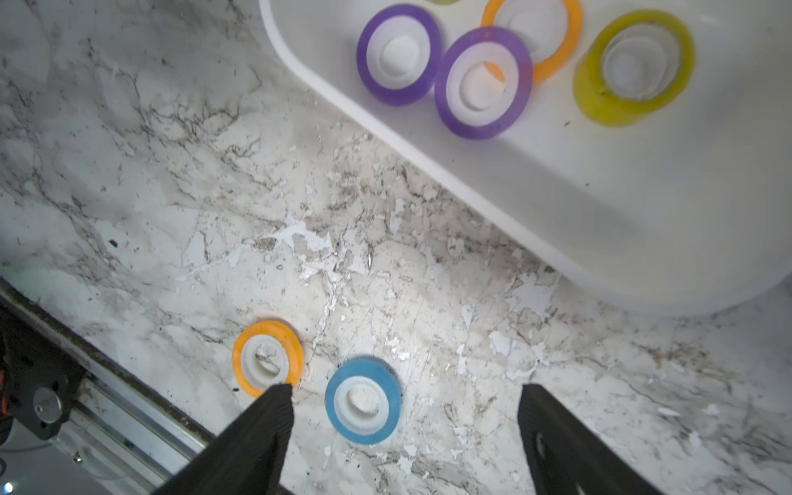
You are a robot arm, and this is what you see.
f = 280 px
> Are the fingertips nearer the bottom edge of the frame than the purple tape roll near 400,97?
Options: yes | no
yes
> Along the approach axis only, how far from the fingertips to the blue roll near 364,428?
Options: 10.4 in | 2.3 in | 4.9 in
2.3 in
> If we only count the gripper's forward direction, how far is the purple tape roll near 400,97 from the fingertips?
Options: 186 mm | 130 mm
130 mm
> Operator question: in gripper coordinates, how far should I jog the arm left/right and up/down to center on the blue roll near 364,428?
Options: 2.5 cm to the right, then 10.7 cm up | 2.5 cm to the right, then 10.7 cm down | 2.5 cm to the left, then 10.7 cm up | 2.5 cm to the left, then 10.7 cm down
2.5 cm to the left, then 10.7 cm down
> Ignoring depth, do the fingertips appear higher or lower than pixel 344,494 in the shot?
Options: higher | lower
higher
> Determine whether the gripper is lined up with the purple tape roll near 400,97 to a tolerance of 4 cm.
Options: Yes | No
No
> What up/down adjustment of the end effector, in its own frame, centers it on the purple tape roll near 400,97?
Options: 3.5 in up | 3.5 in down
3.5 in up
